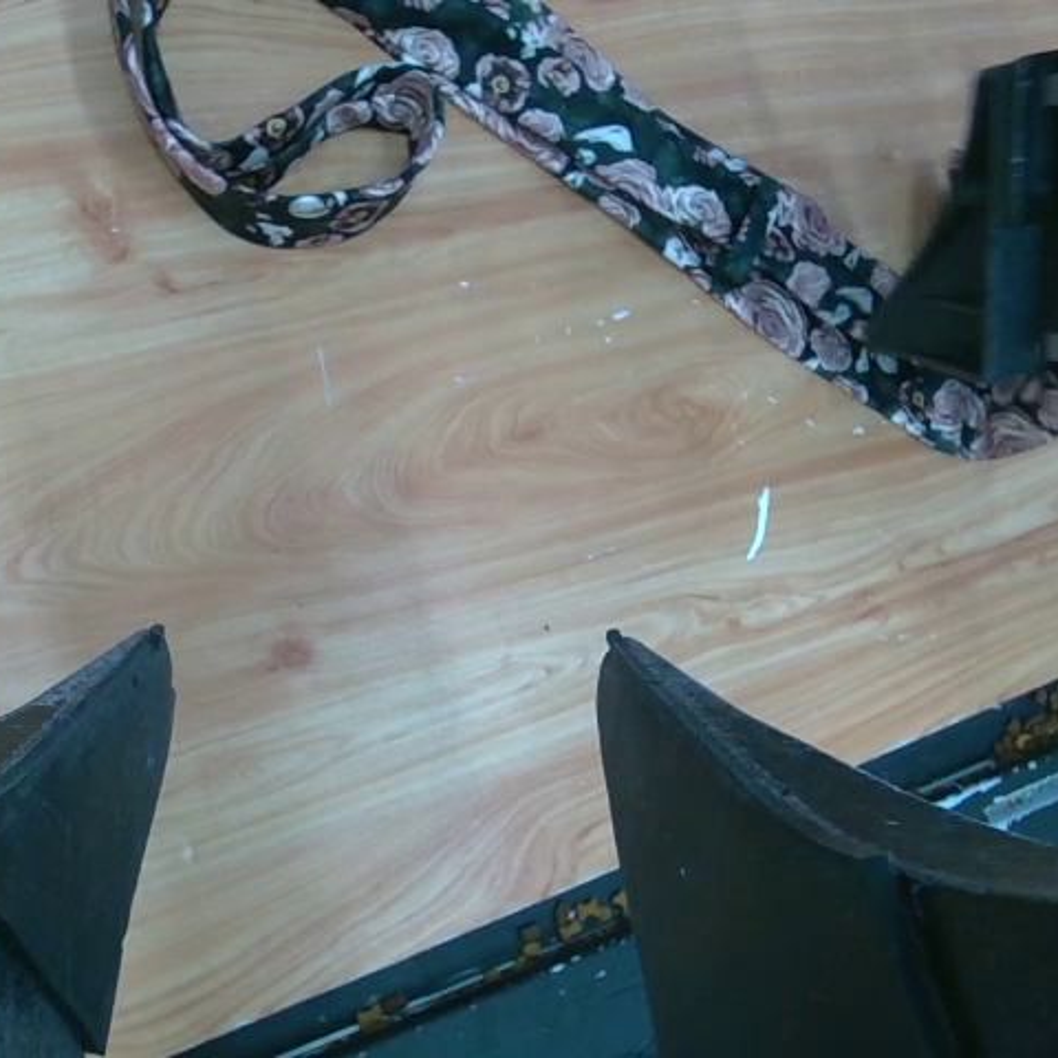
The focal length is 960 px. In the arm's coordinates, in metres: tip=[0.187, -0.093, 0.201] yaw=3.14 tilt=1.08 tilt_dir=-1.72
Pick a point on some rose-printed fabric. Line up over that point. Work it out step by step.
Rose-printed fabric: pixel (497, 56)
Where the gripper would land: (235, 674)
Gap right in the picture ≈ 0.094 m
Gap up in the picture ≈ 0.248 m
Picture right, in the arm's axes = (cos(yaw), sin(yaw)) = (cos(3.14), sin(3.14)) = (-1.000, 0.002)
Picture up, in the arm's axes = (-sin(yaw), cos(yaw)) = (-0.002, -1.000)
Move = gap right × picture right + gap up × picture up = 0.094 × (-1.000, 0.002) + 0.248 × (-0.002, -1.000) = (-0.094, -0.248) m
Goal = tip + move = (0.187, -0.093) + (-0.094, -0.248) = (0.093, -0.341) m
Length of the move = √((-0.094)² + (-0.248)²) = 0.265 m
Lined up already (within 0.02 m)? 0.265 ≥ 0.02, so no
